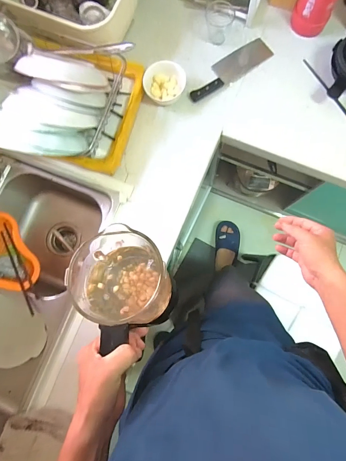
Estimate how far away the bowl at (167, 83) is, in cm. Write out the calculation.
Edge pixels: (164, 60), (164, 106)
Real span ~ 12.3 cm
Span in the image = 106 - 60 = 46 px
Focal length ~ 280 px
Depth = focal length * real span / span in the image = 280 * 12.3 / 46 = 74.9 cm
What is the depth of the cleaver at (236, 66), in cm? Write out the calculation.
Edge pixels: (189, 97), (267, 45)
Real span ~ 25.8 cm
Span in the image = sqrt((267 - 189)**2 + (97 - 45)**2) = 94 px
Depth = focal length * real span / span in the image = 280 * 25.8 / 94 = 76.9 cm
